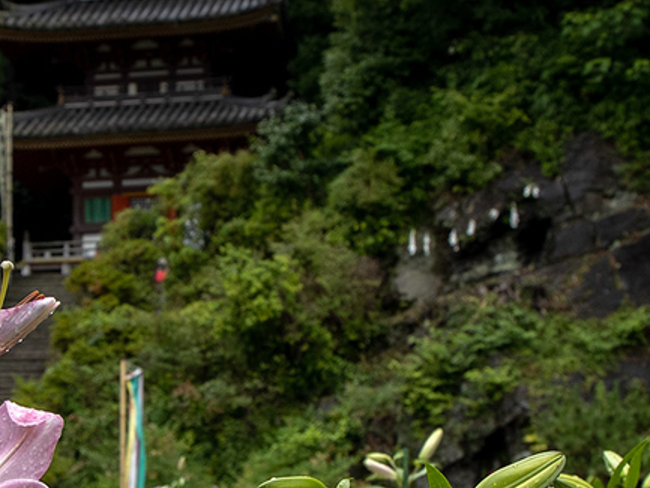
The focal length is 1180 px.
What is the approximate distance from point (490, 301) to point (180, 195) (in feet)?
9.11

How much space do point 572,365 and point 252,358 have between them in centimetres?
222

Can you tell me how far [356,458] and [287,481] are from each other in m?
7.60

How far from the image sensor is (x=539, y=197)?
29.9ft

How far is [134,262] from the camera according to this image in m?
10.0

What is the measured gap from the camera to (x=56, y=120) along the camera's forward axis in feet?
40.4

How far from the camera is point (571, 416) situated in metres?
7.58

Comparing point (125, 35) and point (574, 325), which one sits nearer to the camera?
point (574, 325)

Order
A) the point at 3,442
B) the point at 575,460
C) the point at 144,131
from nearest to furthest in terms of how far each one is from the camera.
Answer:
the point at 3,442 → the point at 575,460 → the point at 144,131

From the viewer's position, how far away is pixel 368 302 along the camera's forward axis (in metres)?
8.97

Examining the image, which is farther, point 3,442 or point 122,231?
point 122,231

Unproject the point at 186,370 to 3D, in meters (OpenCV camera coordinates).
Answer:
(-1.02, 0.93, 8.63)

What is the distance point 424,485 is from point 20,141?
9.29 metres

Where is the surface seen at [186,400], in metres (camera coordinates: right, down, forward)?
(-1.00, 1.13, 8.51)

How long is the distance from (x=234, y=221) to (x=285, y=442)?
2.19 meters

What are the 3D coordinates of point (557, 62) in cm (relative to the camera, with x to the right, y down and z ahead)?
(173, -137, 931)

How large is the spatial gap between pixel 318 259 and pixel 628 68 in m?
2.65

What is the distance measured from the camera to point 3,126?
11105 mm

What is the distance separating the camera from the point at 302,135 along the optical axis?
10017 millimetres

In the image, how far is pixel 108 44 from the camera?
42.1 feet

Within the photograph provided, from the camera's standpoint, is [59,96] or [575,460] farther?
[59,96]

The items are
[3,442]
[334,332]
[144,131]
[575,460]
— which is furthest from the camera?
[144,131]

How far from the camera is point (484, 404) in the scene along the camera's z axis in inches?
316
